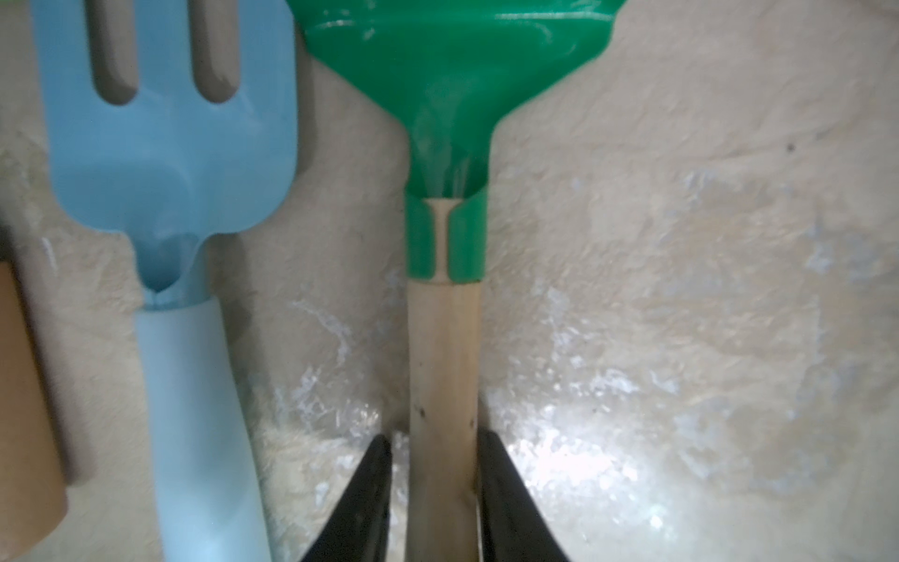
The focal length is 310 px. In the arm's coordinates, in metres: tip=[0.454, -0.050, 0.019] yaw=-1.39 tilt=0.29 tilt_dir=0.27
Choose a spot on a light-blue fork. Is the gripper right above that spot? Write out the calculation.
Light-blue fork: at (165, 160)
Spot straight below the gripper: (437, 450)
Error right in the image ≈ -0.068 m
Error up in the image ≈ 0.079 m
Image right, in the arm's axes = (cos(yaw), sin(yaw)) = (cos(-1.39), sin(-1.39)) = (0.180, -0.984)
Image up, in the arm's axes = (-sin(yaw), cos(yaw)) = (0.984, 0.180)
Move = error right · image right + error up · image up = -0.068 · (0.180, -0.984) + 0.079 · (0.984, 0.180) = (0.065, 0.081) m
Goal = tip + move = (0.454, -0.050) + (0.065, 0.081) = (0.519, 0.031) m
Length of the move = √(0.065² + 0.081²) = 0.104 m
Lined up (within 0.02 m)? 0.104 ≥ 0.02, so no
